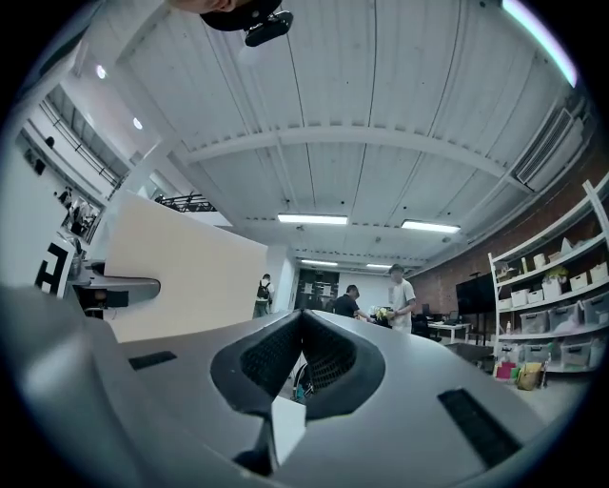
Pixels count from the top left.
Please compare the spot at pixel (361,183) and the spot at pixel (356,113) and say which is nearer to the camera. Answer in a sentence.
Between the spot at pixel (361,183) and the spot at pixel (356,113), the one more in the foreground is the spot at pixel (356,113).
Along the viewing direction, how far away is the spot at pixel (208,153)? Answer in a sentence.
The distance from the camera to the spot at pixel (208,153) is 1.68 m.
How far away does the spot at pixel (269,163) sit from the point where this was shot? Answer in a sentence.
The estimated depth of the spot at pixel (269,163) from the camera is 1.95 m.
What's the distance to the spot at pixel (332,232) from the camera position? Answer in a sentence.
Measured from the camera, the spot at pixel (332,232) is 3.51 m away.
Tell me if the spot at pixel (231,139) is farther away than the spot at pixel (401,213).
No.
Any idea how far the spot at pixel (356,113) is from the spot at pixel (401,213)? Answer in a sentence.
The estimated distance from the spot at pixel (401,213) to the spot at pixel (356,113) is 1.96 m.
